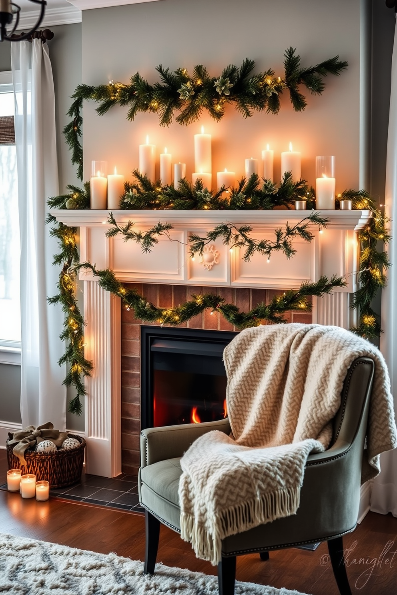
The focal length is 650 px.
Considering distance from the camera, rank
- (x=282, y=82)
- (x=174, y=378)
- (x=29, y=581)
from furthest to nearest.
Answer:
(x=174, y=378) > (x=282, y=82) > (x=29, y=581)

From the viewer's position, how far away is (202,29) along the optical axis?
322 cm

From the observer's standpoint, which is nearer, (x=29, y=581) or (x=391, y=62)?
(x=29, y=581)

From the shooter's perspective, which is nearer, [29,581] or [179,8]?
[29,581]

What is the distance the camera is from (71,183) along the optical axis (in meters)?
3.87

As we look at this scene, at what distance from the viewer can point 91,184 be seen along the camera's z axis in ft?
11.3

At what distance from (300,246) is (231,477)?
1.36 metres

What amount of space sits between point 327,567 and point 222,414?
1039 millimetres

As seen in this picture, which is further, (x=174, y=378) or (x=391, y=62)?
(x=174, y=378)

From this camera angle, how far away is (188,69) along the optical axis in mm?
3271

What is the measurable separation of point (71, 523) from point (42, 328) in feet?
3.97

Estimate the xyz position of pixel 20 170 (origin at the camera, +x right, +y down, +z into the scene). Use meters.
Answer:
(-1.05, -0.75, 3.87)

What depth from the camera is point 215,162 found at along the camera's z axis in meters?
3.27

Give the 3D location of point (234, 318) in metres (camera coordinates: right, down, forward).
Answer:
(0.18, 0.10, 3.17)

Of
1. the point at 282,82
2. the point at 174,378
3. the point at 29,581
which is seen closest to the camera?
the point at 29,581

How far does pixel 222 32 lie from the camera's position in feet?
10.4

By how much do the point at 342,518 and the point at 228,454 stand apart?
47 centimetres

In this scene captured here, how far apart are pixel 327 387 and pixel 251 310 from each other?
997mm

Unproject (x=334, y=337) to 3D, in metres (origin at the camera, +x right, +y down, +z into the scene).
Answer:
(0.50, 0.15, 2.38)

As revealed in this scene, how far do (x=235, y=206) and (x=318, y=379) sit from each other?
106 centimetres

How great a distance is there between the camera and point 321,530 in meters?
2.17

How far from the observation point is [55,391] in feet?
12.8

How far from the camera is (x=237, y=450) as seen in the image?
2381 mm
